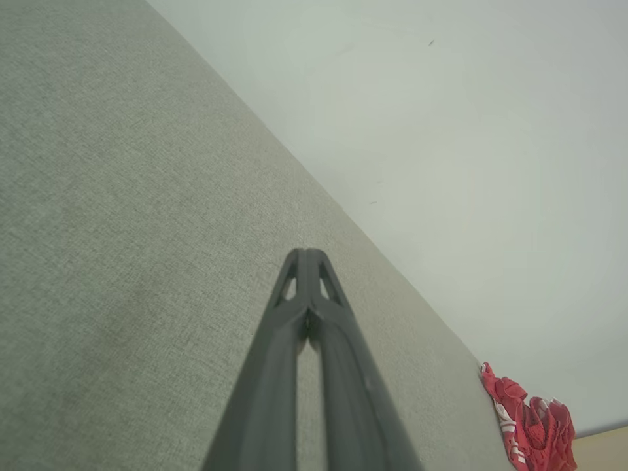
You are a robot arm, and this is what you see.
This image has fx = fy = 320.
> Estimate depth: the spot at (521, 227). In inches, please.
27.5 in.
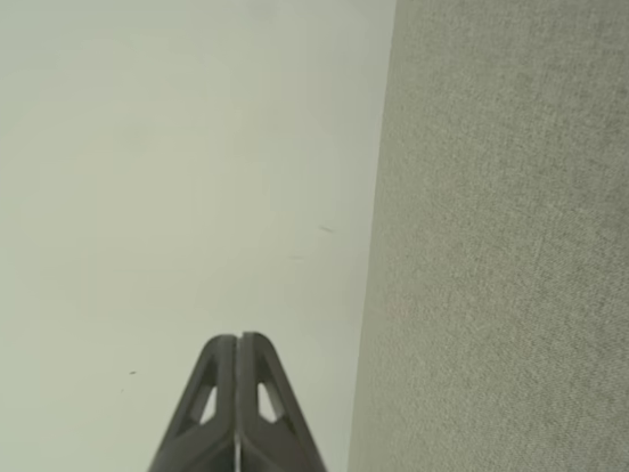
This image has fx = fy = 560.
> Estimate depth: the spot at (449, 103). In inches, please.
12.3 in.
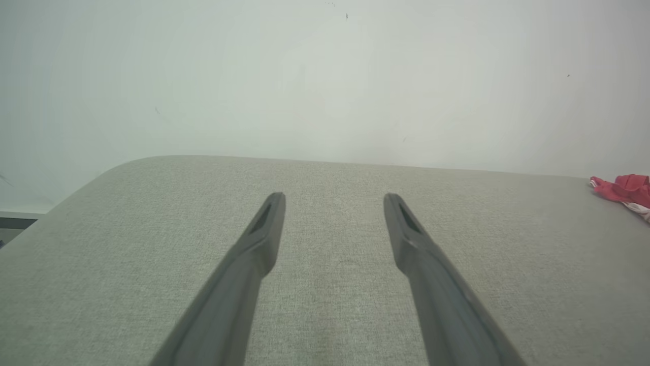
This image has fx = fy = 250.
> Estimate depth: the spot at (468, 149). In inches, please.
25.7 in.
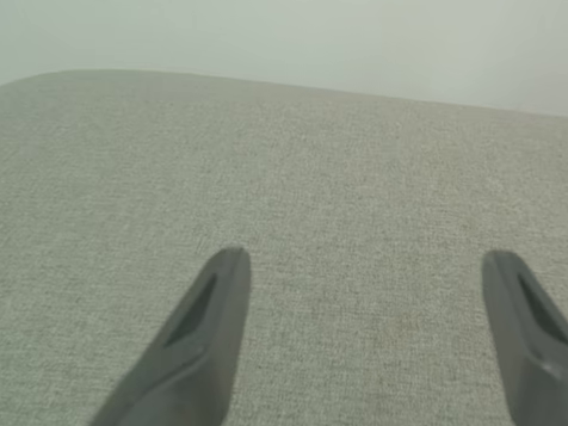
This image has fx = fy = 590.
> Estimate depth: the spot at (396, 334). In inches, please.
8.9 in.
